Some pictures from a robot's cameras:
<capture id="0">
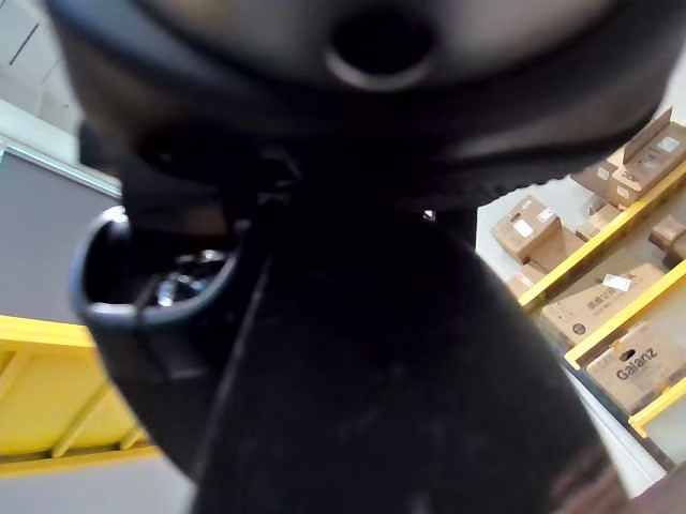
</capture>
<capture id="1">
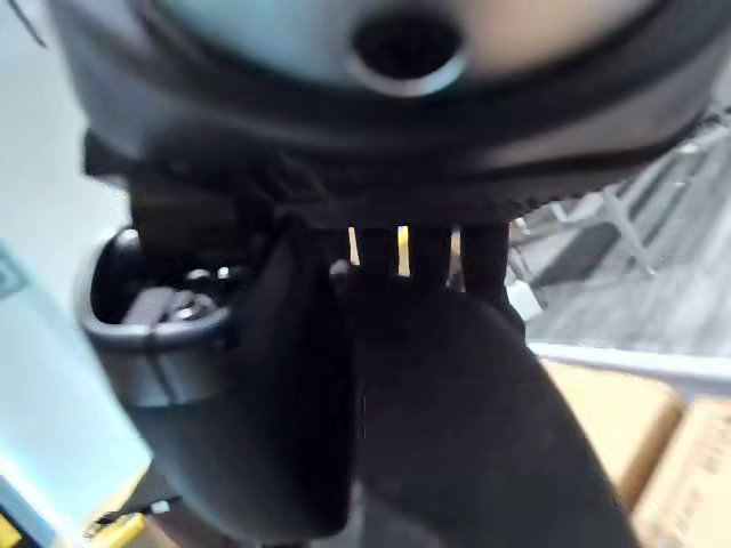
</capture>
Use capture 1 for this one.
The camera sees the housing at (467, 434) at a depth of 3 in.
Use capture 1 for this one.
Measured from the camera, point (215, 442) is 2 in away.
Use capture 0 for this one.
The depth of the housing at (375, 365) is 2 in.
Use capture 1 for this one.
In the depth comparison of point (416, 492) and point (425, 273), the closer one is point (416, 492).
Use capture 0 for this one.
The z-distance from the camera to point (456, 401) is 2 in.
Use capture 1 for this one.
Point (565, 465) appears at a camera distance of 3 in.
